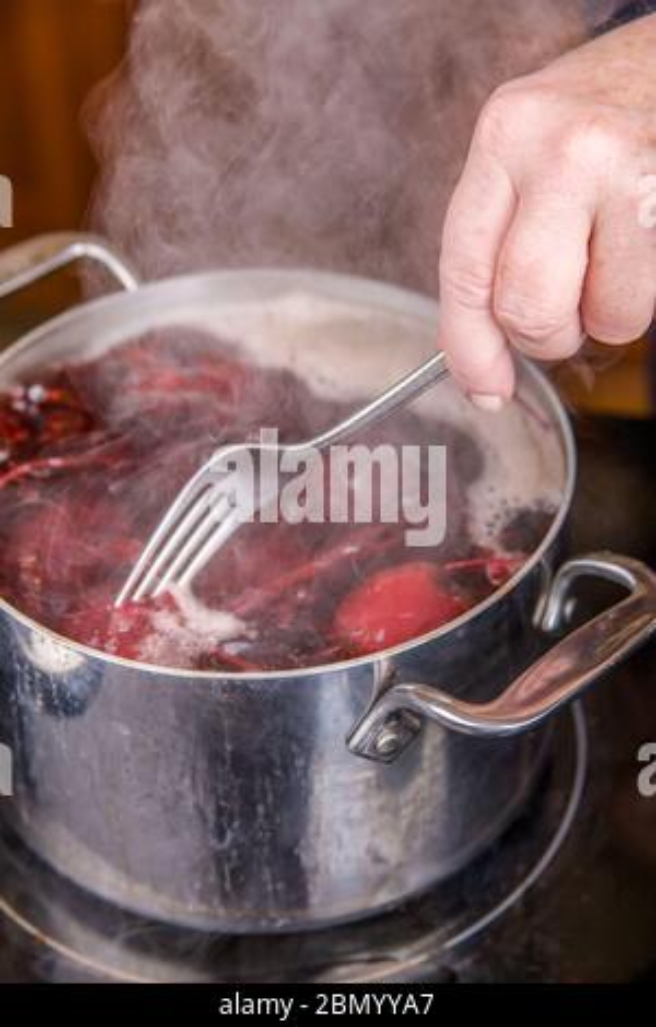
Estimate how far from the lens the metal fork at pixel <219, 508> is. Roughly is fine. Its depth is about 72 cm.
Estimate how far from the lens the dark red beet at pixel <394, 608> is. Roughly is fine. Its depth is about 70 cm.
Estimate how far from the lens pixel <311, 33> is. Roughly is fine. Its depth is about 85 cm.
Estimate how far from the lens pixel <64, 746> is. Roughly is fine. Its depth is about 68 cm.
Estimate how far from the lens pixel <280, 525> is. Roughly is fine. Its depth is about 74 cm.
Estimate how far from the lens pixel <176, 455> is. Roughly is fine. Its depth is about 77 cm.
